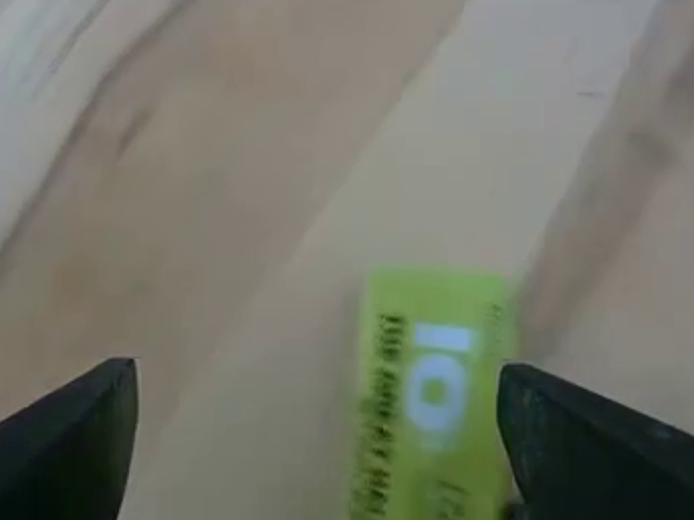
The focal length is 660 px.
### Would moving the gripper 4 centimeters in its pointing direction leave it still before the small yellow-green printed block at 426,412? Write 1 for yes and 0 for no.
0

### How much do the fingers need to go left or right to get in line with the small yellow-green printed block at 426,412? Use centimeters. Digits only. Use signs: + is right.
2.3

